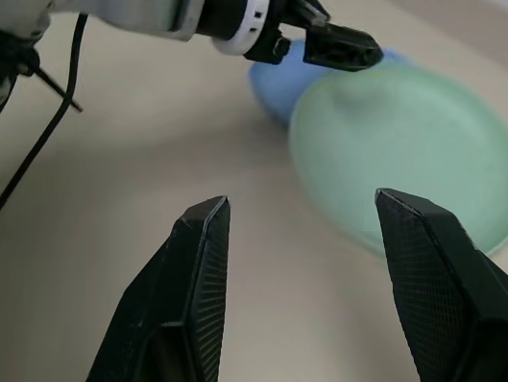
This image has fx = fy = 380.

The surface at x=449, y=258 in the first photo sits 2.6 inches from the camera.
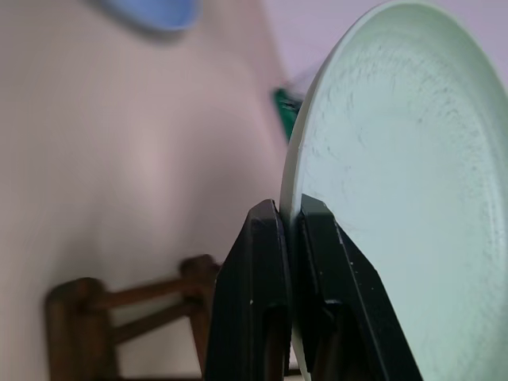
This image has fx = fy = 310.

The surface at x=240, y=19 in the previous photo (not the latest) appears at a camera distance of 9.0 inches.
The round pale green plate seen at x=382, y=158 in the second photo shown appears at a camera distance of 5.5 inches.
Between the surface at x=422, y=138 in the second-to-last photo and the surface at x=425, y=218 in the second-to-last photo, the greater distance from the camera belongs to the surface at x=422, y=138 in the second-to-last photo.
